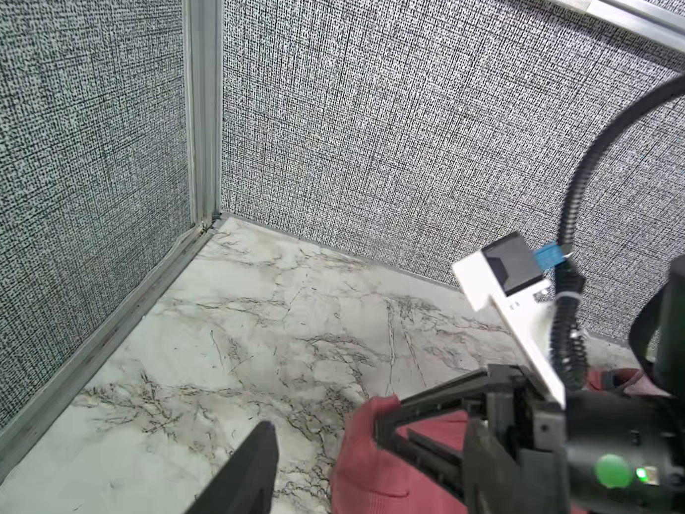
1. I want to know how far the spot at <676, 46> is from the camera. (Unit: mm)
The depth is 383 millimeters.
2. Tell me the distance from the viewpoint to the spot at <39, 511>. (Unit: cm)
31.7 centimeters, roughly.
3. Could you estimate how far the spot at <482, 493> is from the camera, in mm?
76 millimeters.
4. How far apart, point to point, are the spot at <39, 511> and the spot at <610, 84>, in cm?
Roughly 80.3 centimeters in a straight line.
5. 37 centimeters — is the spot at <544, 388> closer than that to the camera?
yep
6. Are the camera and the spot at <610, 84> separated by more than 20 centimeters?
yep
